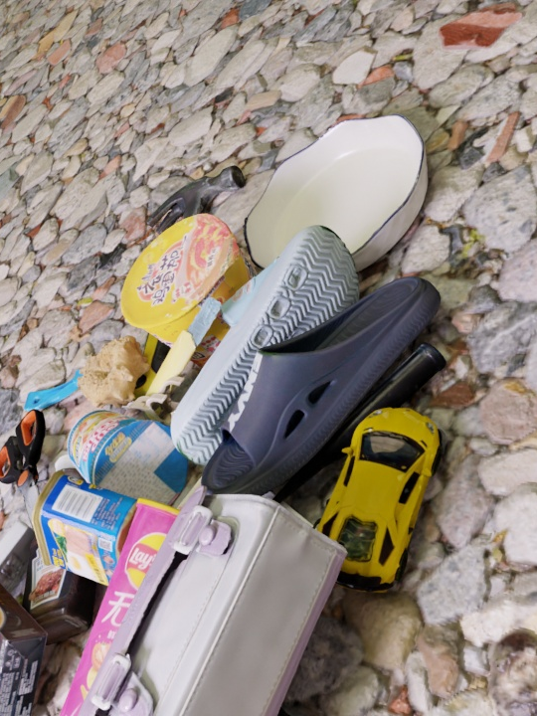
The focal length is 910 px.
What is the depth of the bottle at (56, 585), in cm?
90.9
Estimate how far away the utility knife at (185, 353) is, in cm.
88.1
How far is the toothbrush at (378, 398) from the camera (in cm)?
74.7
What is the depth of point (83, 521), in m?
0.786
